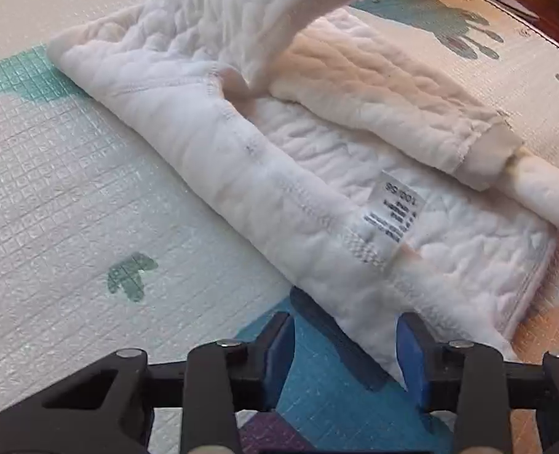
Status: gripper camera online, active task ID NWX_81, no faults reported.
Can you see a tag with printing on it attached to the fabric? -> Yes, a small printed tag.
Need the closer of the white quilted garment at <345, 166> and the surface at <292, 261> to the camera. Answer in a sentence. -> That would be the surface at <292, 261>.
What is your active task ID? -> NWX_81
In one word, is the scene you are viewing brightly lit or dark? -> Bright
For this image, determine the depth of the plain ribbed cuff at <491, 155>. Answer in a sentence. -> I'd say 24.9 centimetres.
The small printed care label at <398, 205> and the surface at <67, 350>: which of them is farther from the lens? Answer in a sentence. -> The farther one is the small printed care label at <398, 205>.
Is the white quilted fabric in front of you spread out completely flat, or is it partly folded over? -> It is partly folded over.
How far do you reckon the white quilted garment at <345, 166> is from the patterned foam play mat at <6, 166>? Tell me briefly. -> Looks like 19.3 centimetres.
